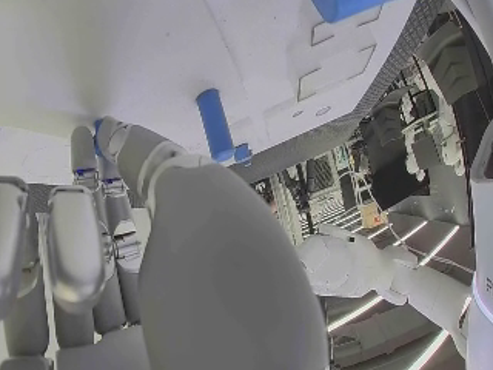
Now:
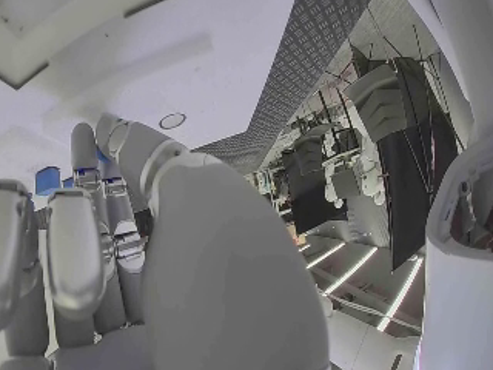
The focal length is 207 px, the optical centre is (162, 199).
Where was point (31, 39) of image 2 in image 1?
[314, 82]
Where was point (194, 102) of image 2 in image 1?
[334, 99]
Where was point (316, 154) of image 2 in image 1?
[395, 122]
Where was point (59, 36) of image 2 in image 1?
[321, 81]
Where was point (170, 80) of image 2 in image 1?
[330, 91]
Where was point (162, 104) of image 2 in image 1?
[321, 102]
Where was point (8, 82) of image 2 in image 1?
[297, 97]
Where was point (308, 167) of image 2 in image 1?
[388, 136]
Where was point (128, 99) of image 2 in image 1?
[310, 101]
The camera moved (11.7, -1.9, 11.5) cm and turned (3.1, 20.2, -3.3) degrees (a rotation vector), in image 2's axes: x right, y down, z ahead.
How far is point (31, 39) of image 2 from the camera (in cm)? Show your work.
Same point in image 1: (314, 82)
Lens distortion: too large to triangulate
Depth by eye ≈ 5.3 cm
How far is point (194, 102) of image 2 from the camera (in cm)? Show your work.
Same point in image 1: (334, 99)
Lens distortion: too large to triangulate
Depth by eye ≈ 15.2 cm
